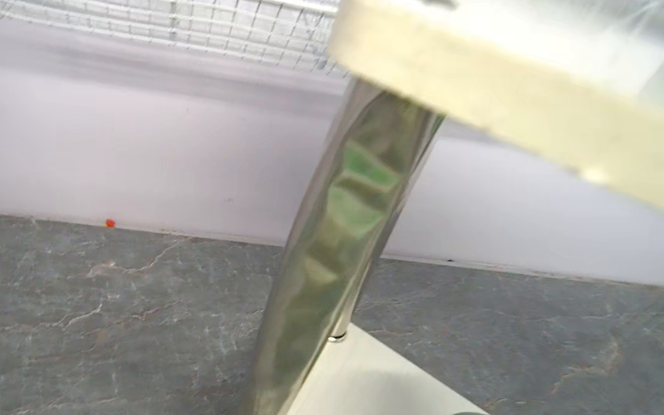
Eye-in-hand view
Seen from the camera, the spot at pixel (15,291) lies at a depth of 14 inches.
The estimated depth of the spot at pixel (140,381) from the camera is 14 inches.
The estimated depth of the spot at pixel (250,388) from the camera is 8 inches.
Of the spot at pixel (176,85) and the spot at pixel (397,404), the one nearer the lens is the spot at pixel (397,404).
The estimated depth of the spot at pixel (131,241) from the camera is 19 inches.
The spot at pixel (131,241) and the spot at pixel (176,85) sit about 7 inches from each other.
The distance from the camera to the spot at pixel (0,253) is 15 inches.
